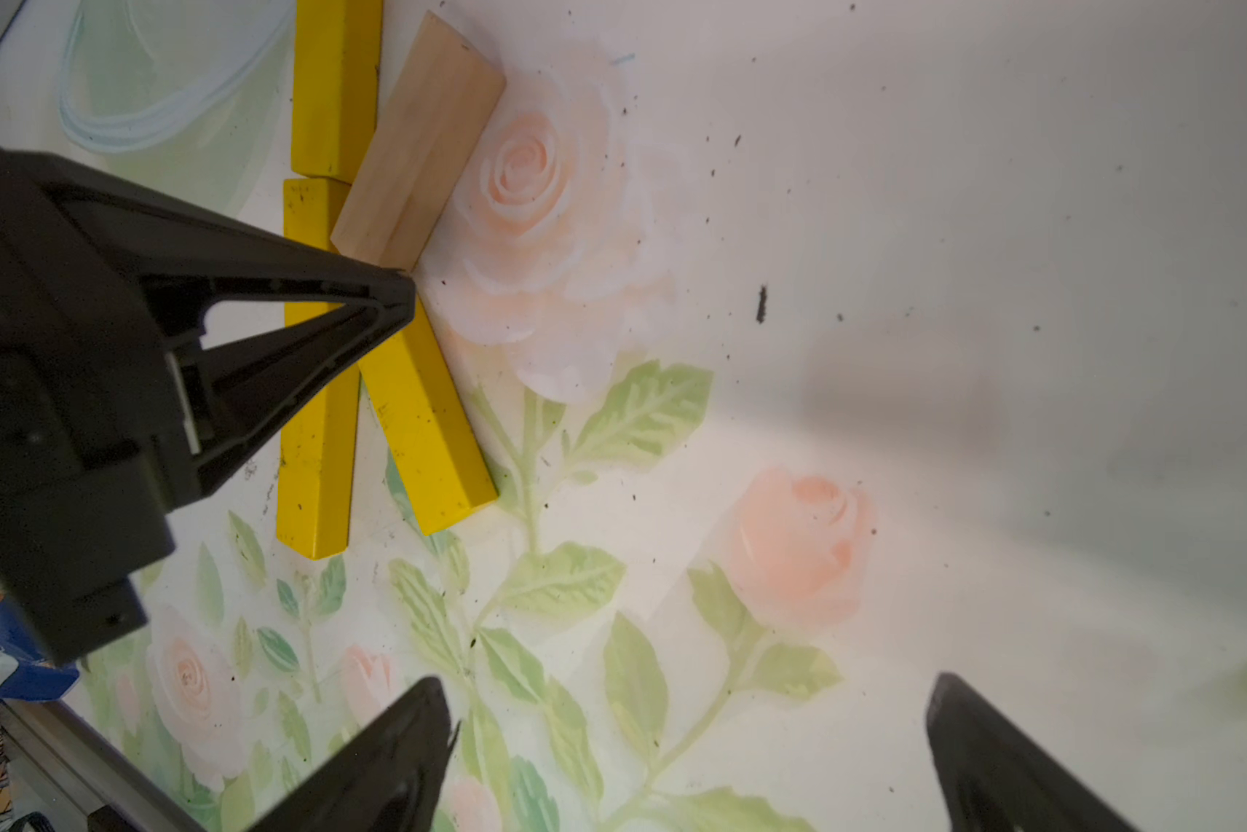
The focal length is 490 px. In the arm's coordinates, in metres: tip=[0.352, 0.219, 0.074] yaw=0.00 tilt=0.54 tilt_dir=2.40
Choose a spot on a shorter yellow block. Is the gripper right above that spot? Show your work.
Shorter yellow block: pixel (405, 371)
Spot straight below the gripper: (773, 563)
Offset right in the image ≈ -0.141 m
Offset up in the image ≈ 0.055 m
Image right, in the arm's axes = (cos(yaw), sin(yaw)) = (cos(0.00), sin(0.00)) = (1.000, 0.000)
Image up, in the arm's axes = (-sin(yaw), cos(yaw)) = (0.000, 1.000)
Move = offset right × image right + offset up × image up = -0.141 × (1.000, 0.000) + 0.055 × (0.000, 1.000) = (-0.141, 0.055) m
Goal = tip + move = (0.352, 0.219) + (-0.141, 0.055) = (0.211, 0.274) m
Distance to move = √((-0.141)² + 0.055²) = 0.151 m
Lined up (within 0.02 m)? 0.151 ≥ 0.02, so no
